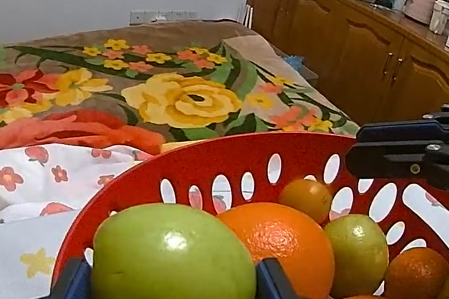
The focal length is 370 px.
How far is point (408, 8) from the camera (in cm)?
136.8
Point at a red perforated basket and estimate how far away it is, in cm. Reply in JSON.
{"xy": [238, 145], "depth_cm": 22.8}
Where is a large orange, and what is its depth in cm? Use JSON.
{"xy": [286, 246], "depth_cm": 17.0}
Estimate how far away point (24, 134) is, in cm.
79.4
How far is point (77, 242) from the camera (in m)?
0.142
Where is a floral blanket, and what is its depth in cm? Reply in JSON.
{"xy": [179, 92], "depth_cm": 100.8}
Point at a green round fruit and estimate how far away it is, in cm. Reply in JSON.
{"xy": [173, 276], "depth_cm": 10.2}
